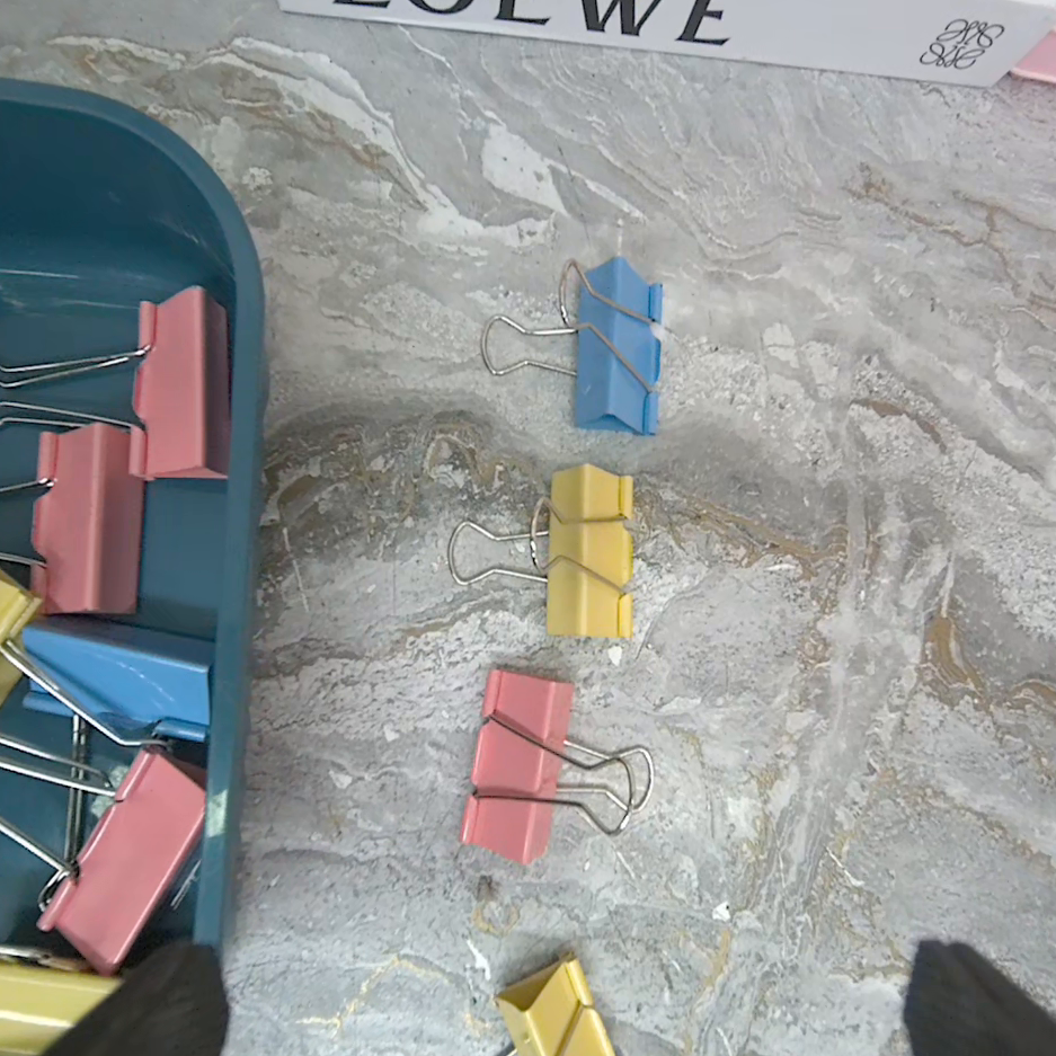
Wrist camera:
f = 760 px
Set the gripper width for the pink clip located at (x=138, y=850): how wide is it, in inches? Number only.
1.0

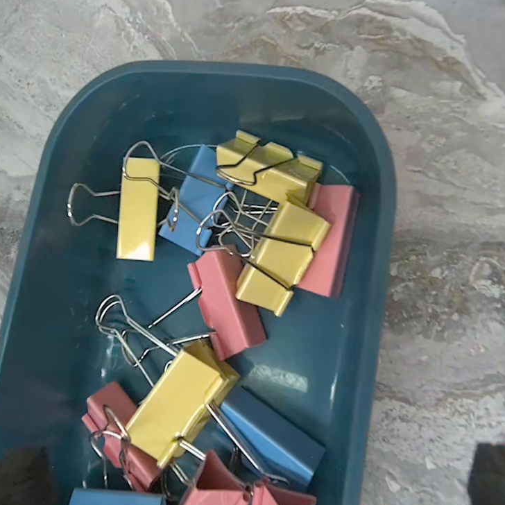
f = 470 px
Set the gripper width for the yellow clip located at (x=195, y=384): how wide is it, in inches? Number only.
1.2

